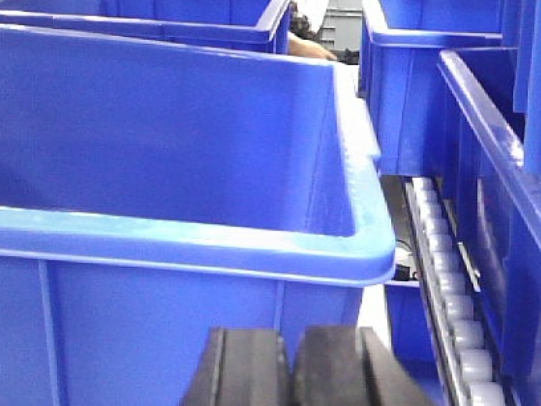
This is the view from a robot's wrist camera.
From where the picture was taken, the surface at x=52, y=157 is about 59.4 cm away.
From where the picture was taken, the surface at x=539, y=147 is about 33.8 cm away.
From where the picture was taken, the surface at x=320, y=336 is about 10.9 cm away.
